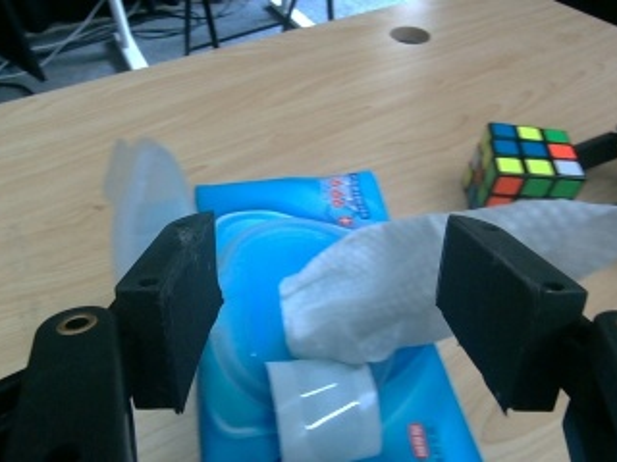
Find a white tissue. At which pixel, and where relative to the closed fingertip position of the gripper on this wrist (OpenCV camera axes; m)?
(384, 280), offset (0.023, 0.011, 0.044)

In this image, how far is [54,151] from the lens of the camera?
14.55 inches

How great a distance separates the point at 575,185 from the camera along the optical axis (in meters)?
0.279

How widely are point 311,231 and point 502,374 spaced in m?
0.147

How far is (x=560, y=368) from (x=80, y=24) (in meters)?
2.306

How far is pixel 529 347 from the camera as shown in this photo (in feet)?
0.238

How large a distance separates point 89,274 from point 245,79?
0.272 m

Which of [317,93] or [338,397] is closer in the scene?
[338,397]

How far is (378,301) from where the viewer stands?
15.3 centimetres

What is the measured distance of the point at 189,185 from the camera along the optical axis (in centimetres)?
34.4

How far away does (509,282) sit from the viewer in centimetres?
7.7

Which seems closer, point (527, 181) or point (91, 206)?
point (527, 181)

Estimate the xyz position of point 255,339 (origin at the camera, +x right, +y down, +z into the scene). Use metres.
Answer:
(-0.022, 0.045, 0.174)

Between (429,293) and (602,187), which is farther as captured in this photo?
(602,187)

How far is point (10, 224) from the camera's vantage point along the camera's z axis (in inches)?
12.29

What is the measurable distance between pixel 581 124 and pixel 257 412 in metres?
0.417

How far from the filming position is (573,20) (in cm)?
56.3

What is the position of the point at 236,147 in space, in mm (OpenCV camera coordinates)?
(-66, -76, 377)
